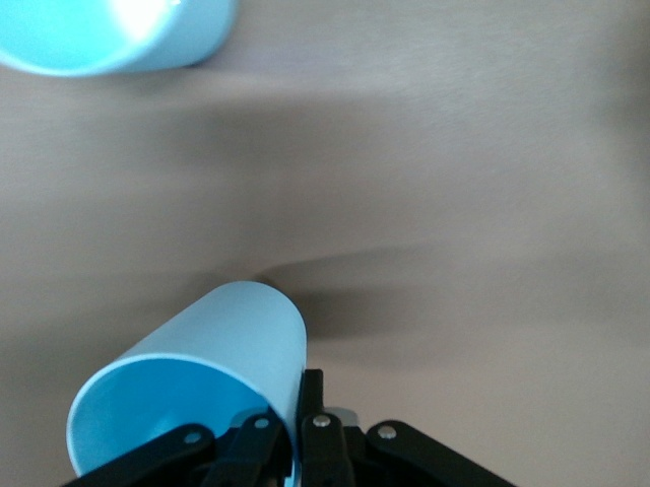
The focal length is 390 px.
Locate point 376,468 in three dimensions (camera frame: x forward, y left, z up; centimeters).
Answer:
(10.6, -1.3, -6.1)

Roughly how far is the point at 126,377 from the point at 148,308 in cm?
7.1

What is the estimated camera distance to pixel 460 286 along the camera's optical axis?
0.213 m

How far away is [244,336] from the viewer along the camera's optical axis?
142 mm

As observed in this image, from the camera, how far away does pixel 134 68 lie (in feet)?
0.410

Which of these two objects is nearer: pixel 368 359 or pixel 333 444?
pixel 333 444

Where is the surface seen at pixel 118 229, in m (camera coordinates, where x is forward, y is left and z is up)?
(0.208, 0.112, 0.008)

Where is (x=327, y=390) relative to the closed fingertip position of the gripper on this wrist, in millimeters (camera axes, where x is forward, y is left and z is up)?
(74, -11, -28)

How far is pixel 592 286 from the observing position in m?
0.211

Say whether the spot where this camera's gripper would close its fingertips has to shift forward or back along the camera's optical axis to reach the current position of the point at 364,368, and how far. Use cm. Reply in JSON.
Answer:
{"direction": "forward", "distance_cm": 6.8}

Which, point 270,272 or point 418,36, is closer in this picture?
point 418,36

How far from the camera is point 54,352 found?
0.235 meters

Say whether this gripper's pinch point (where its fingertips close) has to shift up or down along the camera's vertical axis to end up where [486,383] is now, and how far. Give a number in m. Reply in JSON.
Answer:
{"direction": "down", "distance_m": 0.023}

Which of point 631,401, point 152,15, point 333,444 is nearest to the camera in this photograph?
point 333,444

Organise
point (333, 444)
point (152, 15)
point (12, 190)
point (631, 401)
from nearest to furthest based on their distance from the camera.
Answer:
point (333, 444) < point (152, 15) < point (12, 190) < point (631, 401)

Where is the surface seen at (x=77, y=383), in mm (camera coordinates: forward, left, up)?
(242, 155, -86)

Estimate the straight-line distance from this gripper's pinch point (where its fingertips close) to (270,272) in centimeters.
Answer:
7.0

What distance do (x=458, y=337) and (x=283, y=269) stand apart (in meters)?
0.106

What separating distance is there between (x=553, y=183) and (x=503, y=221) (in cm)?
3.0

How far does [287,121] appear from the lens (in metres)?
0.188

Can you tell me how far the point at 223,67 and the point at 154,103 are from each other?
0.125 feet

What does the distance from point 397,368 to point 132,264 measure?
162mm

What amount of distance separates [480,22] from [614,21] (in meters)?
0.057

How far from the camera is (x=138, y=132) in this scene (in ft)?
0.628

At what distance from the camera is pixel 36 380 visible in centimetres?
24.2

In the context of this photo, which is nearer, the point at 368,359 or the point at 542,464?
the point at 368,359

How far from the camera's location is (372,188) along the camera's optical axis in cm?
19.7
